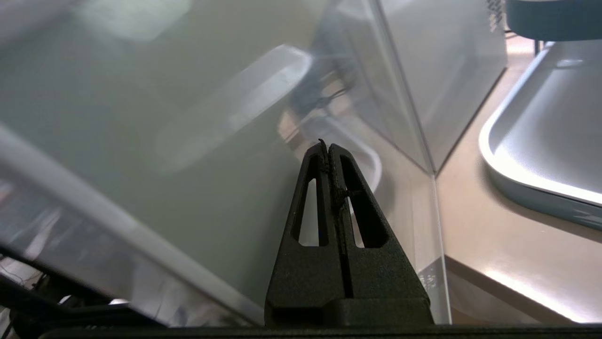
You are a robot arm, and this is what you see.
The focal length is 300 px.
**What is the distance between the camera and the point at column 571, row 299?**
14.3 inches

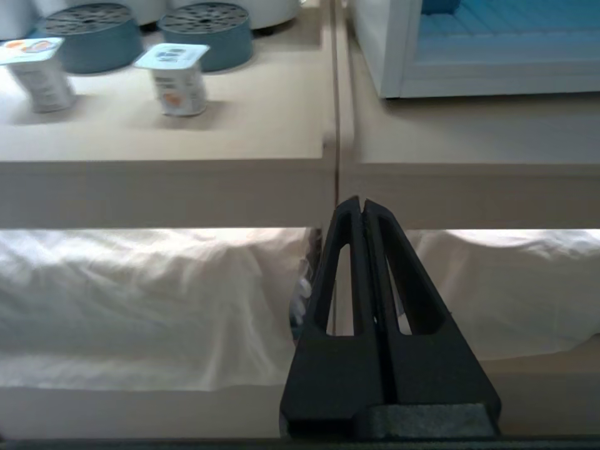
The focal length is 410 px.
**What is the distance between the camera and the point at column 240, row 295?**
28.4 inches

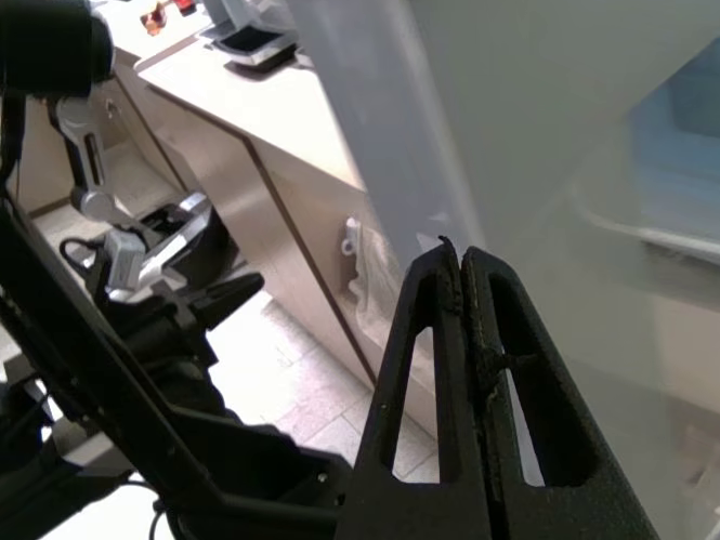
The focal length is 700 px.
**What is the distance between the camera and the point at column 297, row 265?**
68.5 inches

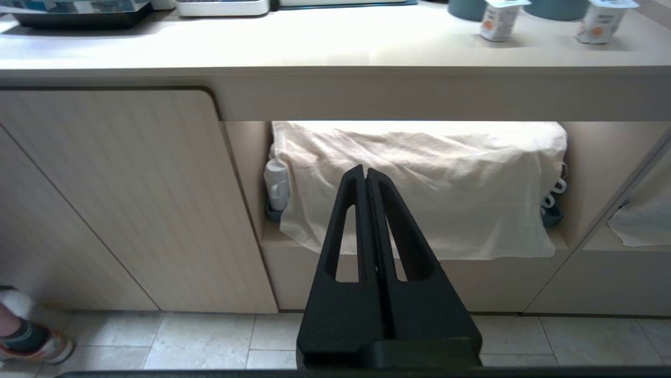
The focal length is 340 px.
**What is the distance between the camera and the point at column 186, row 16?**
27.7 inches

